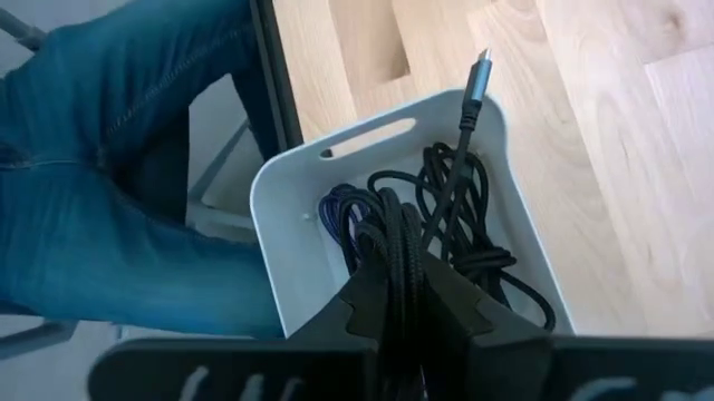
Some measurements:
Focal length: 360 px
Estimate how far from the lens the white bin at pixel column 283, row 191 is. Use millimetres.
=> That's 213 millimetres.
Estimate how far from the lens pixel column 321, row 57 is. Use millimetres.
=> That's 281 millimetres.
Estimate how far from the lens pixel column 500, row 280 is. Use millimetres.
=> That's 224 millimetres.
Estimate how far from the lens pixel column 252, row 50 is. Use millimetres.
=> That's 678 millimetres.
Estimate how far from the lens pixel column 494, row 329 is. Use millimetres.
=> That's 61 millimetres.
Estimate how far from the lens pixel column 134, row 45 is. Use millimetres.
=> That's 571 millimetres.
